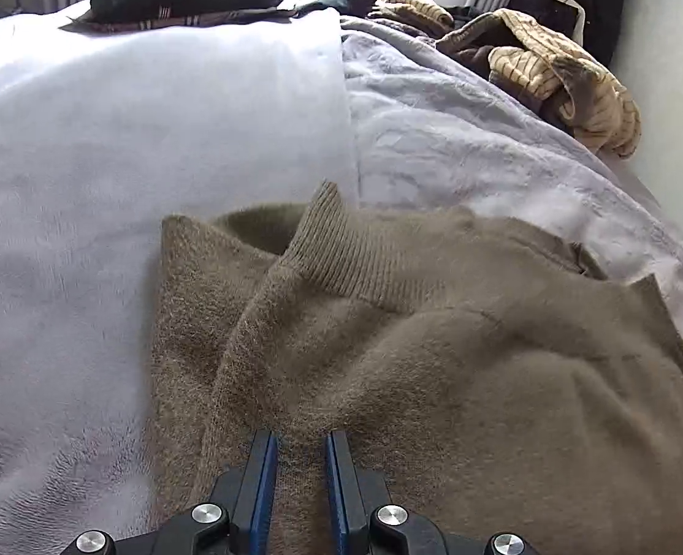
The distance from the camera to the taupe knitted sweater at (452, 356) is 145 millimetres.
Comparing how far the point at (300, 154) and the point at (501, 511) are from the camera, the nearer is the point at (501, 511).
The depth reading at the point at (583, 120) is 514 millimetres.
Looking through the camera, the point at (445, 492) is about 111 millimetres away.
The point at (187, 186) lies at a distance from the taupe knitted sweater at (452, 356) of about 168 millimetres.
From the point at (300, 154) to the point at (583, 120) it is 550 millimetres.
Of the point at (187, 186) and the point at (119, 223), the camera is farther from the point at (187, 186).
